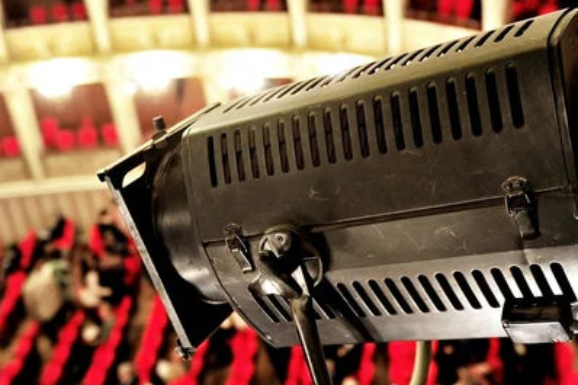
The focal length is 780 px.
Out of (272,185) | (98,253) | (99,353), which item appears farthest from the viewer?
(98,253)

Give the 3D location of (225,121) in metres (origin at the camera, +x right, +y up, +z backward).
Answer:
(-0.13, 0.14, -1.56)

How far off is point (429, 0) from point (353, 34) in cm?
111

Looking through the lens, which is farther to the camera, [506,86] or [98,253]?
[98,253]

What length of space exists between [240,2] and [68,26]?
2863mm

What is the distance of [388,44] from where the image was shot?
10.1 m

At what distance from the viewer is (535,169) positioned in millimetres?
1165

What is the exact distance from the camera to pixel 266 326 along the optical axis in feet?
5.33

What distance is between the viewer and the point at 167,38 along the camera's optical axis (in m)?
12.4

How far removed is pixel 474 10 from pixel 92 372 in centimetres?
634

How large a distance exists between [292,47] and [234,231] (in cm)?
1008

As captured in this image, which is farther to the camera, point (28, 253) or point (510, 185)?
point (28, 253)

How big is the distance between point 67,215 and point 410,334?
12.7m

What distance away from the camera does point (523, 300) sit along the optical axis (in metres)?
1.29

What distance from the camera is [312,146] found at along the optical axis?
140cm

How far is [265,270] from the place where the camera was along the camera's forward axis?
140 centimetres

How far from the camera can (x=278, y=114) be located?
146 cm

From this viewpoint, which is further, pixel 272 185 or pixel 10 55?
pixel 10 55

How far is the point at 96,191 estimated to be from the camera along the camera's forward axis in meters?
13.3

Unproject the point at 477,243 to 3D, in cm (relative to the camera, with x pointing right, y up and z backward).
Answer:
(31, -8, -126)

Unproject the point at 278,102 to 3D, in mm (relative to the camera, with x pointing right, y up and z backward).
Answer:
(-21, 173, -1502)

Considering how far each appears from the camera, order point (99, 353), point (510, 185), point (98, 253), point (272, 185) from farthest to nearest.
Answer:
1. point (98, 253)
2. point (99, 353)
3. point (272, 185)
4. point (510, 185)

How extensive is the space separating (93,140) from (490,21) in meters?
7.34
